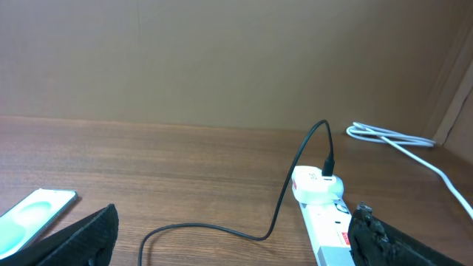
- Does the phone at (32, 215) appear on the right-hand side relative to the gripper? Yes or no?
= no
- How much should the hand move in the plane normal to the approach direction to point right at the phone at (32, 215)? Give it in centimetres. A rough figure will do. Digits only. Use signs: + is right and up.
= (-27, -16)
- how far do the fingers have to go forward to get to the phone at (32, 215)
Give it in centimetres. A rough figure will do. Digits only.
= 17
